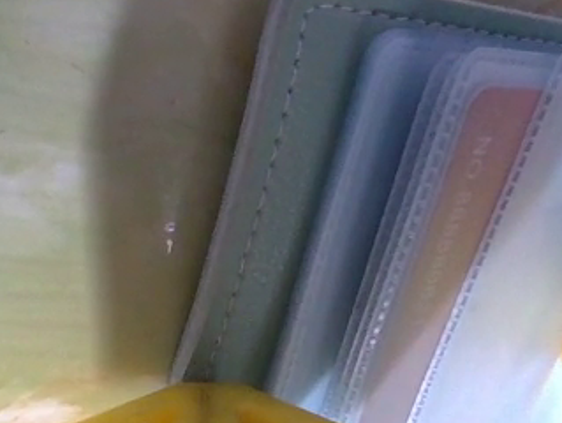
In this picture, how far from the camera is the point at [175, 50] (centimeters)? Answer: The distance from the camera to the point at [175, 50] is 7.3 cm.
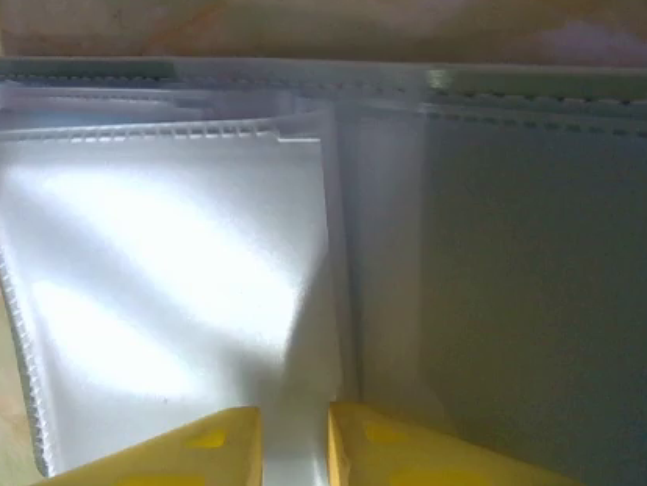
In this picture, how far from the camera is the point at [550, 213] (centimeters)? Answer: The distance from the camera to the point at [550, 213] is 6.9 cm.
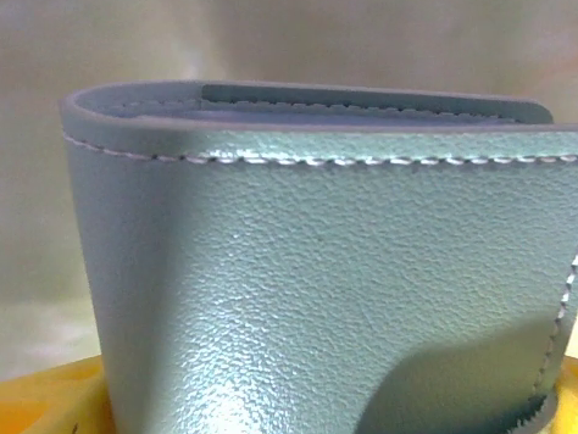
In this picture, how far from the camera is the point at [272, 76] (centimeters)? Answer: The distance from the camera to the point at [272, 76] is 10.1 cm.
